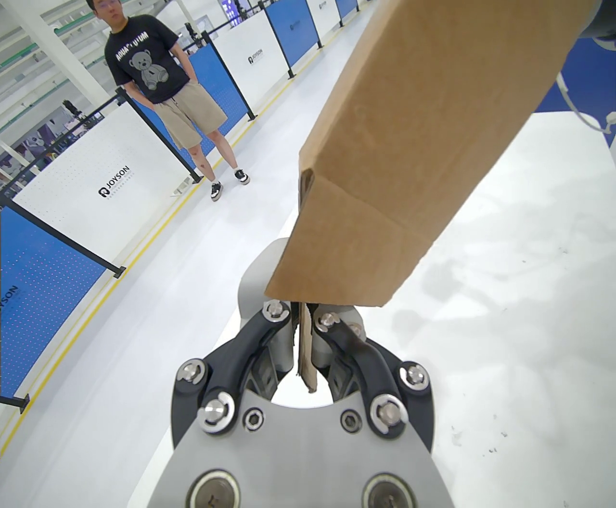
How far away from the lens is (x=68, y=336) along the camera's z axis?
6.562 feet

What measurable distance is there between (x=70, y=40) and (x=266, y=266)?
5.610m

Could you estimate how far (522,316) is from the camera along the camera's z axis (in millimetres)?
272

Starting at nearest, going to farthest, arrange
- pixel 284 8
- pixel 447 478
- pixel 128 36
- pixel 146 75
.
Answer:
pixel 447 478 < pixel 128 36 < pixel 146 75 < pixel 284 8

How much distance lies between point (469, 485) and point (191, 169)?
318.9 centimetres

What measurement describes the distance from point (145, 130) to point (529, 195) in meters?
3.037

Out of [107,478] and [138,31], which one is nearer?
[107,478]

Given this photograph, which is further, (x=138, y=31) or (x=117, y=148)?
(x=117, y=148)

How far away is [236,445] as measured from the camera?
5.4 centimetres

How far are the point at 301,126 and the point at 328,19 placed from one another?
3747 mm

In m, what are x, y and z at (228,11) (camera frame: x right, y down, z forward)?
(-1.220, -4.264, 3.644)

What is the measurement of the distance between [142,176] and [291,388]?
2.800 m

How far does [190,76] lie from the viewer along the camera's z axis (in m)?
1.793

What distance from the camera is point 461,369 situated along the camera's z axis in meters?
0.271

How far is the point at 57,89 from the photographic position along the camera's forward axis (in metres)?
2.950

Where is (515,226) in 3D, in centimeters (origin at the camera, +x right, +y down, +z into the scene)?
(33.4, -5.0, 33.8)

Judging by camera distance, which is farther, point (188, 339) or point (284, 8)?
point (284, 8)

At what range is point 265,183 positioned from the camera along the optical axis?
2.156 metres

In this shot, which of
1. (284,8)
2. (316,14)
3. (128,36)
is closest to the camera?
(128,36)

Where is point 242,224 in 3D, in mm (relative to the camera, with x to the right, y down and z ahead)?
(-472, -289, 1912)

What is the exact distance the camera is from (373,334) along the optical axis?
340 millimetres

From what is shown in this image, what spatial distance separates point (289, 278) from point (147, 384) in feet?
5.721

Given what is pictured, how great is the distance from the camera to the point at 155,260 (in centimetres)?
217.0
